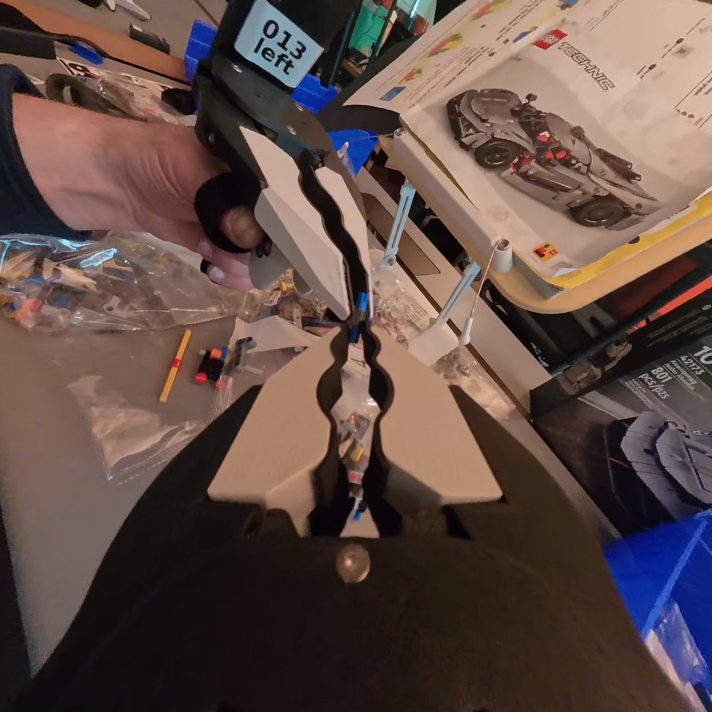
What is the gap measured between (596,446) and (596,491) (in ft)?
0.22

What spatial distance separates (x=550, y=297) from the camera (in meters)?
0.26

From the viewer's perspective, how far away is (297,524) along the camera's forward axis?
0.08m

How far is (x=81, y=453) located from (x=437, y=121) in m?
0.43

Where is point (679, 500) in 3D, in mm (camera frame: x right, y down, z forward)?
(369, 165, 341)

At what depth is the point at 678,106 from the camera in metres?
0.28

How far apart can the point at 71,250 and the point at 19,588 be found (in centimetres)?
23.9

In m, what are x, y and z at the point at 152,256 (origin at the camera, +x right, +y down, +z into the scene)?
(-0.197, -0.097, 0.289)

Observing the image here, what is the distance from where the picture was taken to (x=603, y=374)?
0.38m

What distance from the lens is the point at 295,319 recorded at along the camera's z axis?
31.5cm

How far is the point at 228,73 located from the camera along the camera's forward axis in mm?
150

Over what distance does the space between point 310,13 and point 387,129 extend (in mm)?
240

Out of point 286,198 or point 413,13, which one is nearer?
point 286,198

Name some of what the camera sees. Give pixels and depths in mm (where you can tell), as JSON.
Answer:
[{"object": "desk", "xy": [45, 430], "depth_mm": 189}, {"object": "instruction booklet", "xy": [559, 127], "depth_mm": 291}, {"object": "blue pin", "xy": [354, 334]}]

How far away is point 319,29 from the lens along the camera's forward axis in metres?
0.16

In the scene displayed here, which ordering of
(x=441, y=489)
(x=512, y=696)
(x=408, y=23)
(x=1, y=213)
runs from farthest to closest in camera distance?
(x=408, y=23) → (x=1, y=213) → (x=441, y=489) → (x=512, y=696)

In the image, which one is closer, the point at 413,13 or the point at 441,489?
the point at 441,489

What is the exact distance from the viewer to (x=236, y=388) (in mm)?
264
